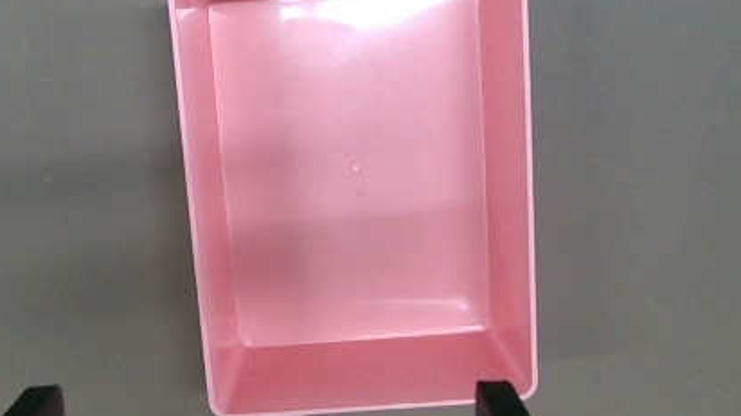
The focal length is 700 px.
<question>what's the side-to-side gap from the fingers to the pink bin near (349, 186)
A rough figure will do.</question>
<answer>4 cm right.</answer>
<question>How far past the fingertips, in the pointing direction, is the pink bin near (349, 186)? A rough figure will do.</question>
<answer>About 42 cm.</answer>
